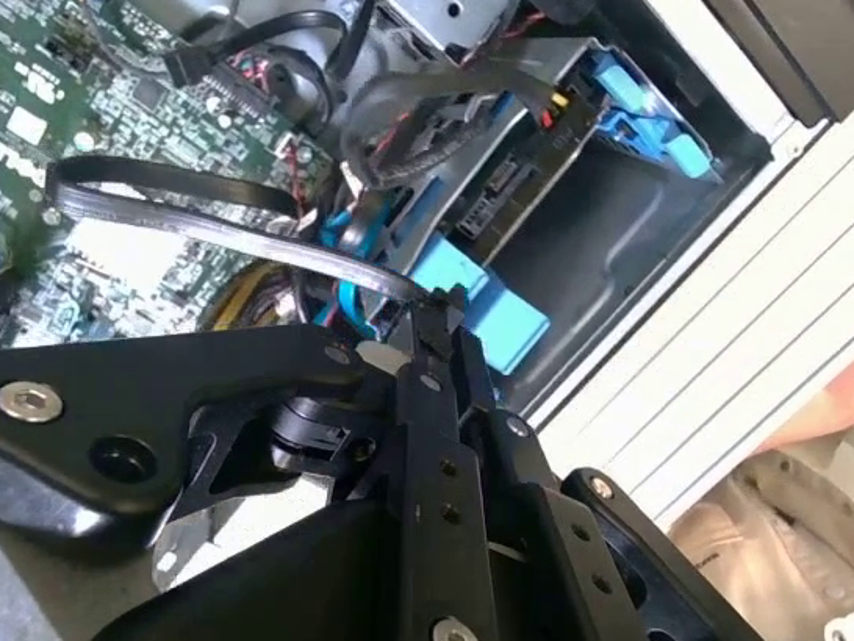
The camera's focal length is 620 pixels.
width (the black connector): 0.8 inches
